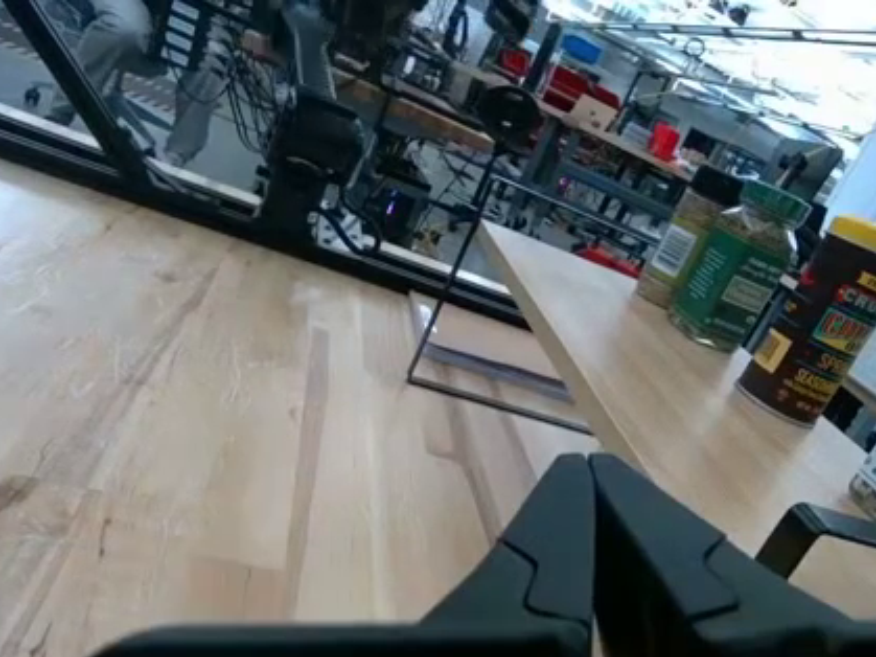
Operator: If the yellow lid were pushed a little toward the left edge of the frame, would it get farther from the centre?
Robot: no
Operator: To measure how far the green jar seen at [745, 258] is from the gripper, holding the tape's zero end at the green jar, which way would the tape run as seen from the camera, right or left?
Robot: left
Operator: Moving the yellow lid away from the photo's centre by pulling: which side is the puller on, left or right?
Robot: right
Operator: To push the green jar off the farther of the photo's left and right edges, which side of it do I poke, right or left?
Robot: right
